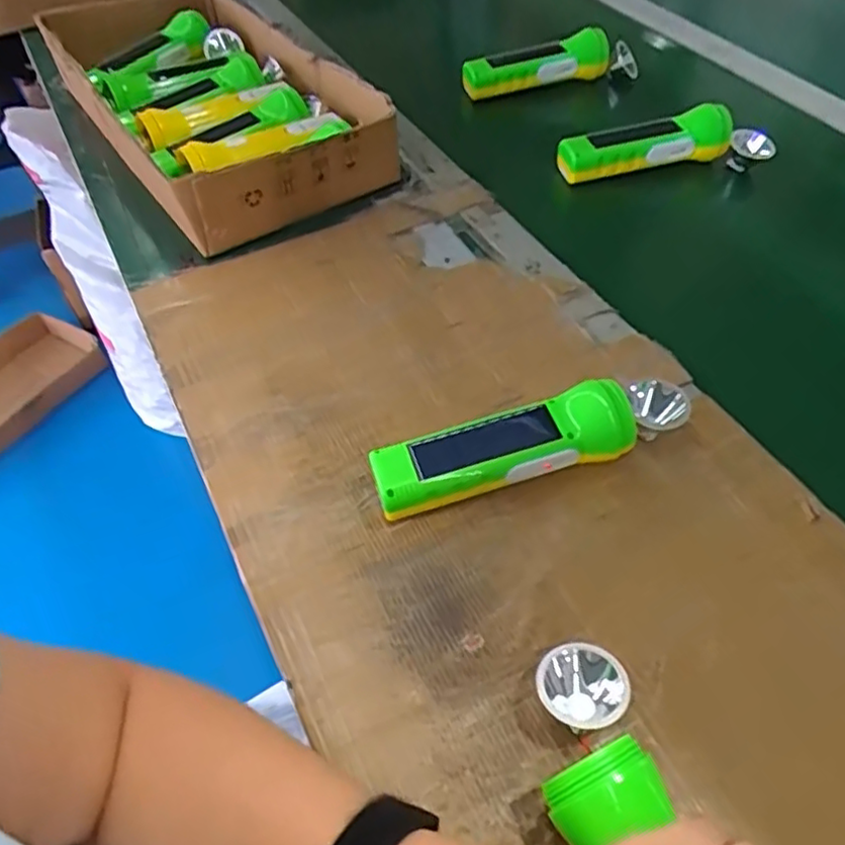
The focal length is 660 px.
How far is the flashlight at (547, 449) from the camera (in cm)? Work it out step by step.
Edges: (375, 483), (687, 395)
Physical size ~ 20.7 cm
Size in the image = sqrt((687 - 375)**2 + (483 - 395)**2) = 324 px
Depth = focal length * physical size / size in the image = 660 * 20.7 / 324 = 42.2 cm
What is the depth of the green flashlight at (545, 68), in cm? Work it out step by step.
Edges: (462, 87), (611, 47)
Physical size ~ 18.0 cm
Size in the image = sqrt((611 - 462)**2 + (87 - 47)**2) = 154 px
Depth = focal length * physical size / size in the image = 660 * 18.0 / 154 = 77.1 cm
